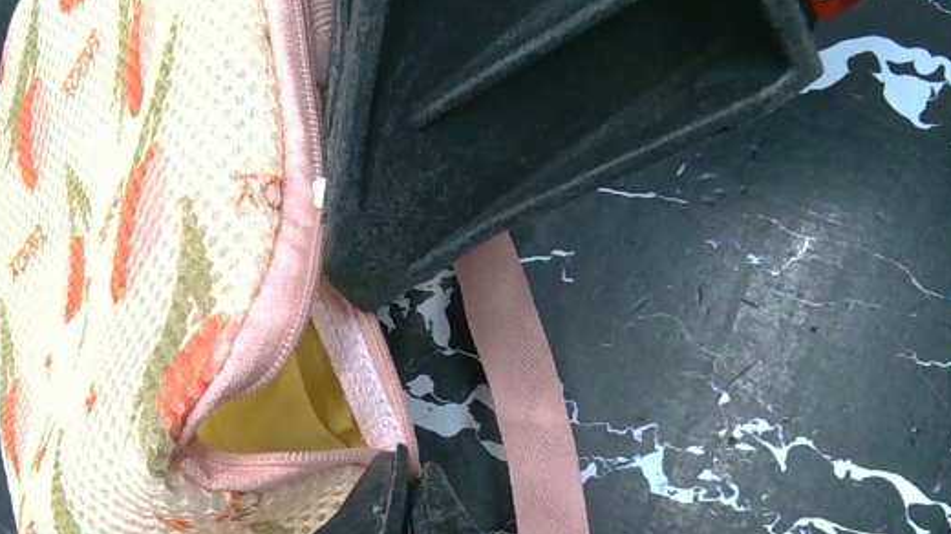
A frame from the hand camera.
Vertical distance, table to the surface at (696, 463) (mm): 0
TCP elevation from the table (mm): 106
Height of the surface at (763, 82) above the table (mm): 146
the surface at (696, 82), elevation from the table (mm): 141
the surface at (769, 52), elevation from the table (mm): 147
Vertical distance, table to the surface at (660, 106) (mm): 138
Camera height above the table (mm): 255
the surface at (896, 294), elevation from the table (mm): 0
